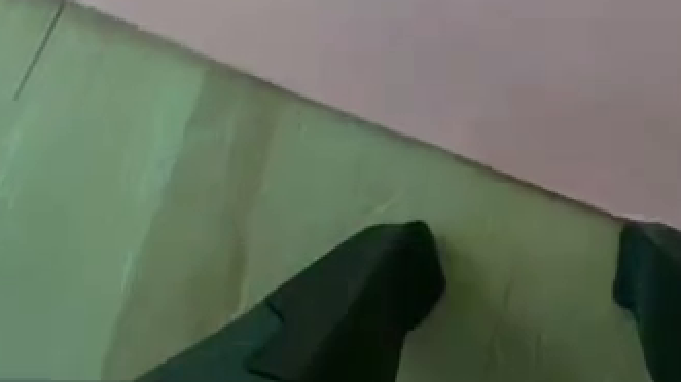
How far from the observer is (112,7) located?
0.112 metres

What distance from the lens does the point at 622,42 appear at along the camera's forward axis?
0.102 metres

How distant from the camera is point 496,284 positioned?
10.4 centimetres

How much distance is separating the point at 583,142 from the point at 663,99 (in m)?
0.015

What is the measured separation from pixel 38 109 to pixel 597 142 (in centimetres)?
8.9

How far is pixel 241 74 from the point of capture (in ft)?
0.357

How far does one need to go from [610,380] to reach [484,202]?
34mm

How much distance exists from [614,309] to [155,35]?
8.5 centimetres

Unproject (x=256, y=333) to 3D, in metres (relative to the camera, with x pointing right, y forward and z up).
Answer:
(-0.008, 0.069, -0.014)

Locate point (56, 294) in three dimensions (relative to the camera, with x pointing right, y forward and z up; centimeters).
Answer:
(-4.2, 11.1, -1.5)

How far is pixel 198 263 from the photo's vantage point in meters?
0.109

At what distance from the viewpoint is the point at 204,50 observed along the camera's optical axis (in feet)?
0.359

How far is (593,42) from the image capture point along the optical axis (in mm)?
103

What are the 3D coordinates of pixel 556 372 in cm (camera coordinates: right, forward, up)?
(3.4, 10.3, -2.9)

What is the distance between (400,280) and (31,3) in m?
0.074

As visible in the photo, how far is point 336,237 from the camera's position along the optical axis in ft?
0.352

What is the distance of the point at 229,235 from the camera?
0.108m

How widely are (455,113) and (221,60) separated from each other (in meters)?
0.038
